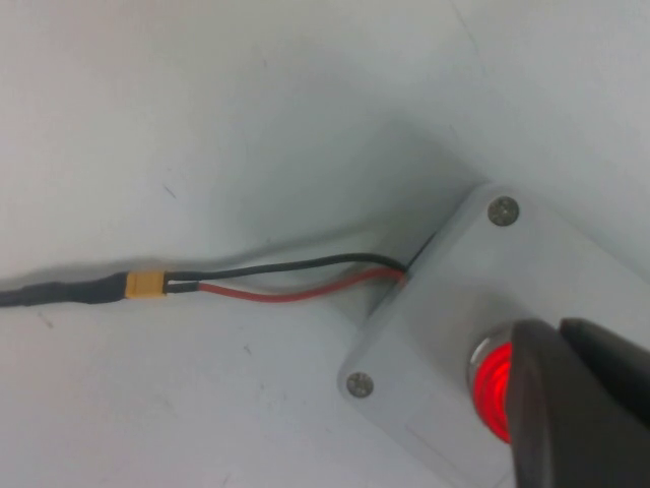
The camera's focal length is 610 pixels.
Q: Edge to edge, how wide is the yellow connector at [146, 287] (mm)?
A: The yellow connector at [146, 287]: about 11 millimetres.
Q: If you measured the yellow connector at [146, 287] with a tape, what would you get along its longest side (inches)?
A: Best guess, 0.6 inches.
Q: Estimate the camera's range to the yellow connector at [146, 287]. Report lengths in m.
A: Maybe 0.248 metres.
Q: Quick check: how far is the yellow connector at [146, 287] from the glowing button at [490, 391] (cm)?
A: Somewhere around 15.1 centimetres.
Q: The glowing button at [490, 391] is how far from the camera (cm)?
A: The depth is 14.5 centimetres.
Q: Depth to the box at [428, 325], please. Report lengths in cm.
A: 16.2 centimetres, roughly.
